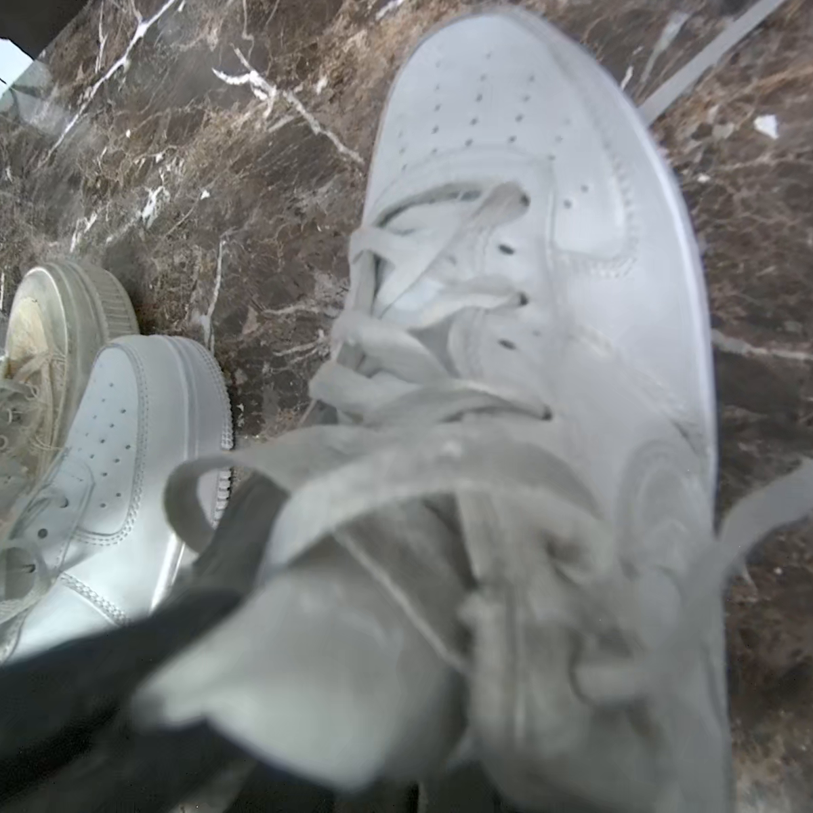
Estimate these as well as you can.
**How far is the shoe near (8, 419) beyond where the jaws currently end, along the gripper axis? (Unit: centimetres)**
16.9cm.

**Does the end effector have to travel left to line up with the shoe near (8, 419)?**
Yes

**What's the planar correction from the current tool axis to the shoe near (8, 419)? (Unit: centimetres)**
Left by 23.3cm and down by 2.9cm.

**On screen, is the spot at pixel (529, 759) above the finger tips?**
No.

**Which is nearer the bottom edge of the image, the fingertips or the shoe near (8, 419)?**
The fingertips.

